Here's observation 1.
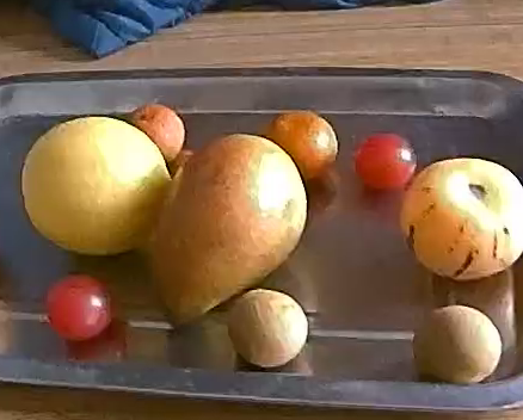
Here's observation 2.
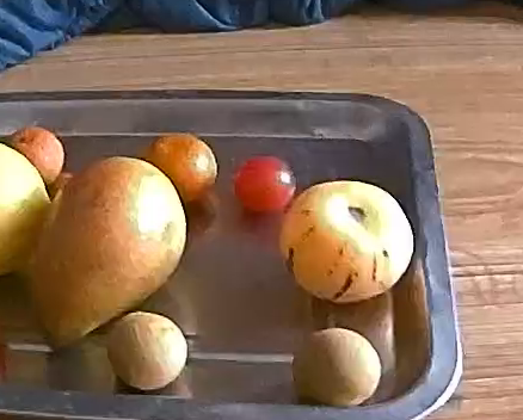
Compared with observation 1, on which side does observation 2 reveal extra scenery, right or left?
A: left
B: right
B

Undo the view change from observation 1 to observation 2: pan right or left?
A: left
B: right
A

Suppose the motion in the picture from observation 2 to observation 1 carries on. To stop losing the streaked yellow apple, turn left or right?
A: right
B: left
A

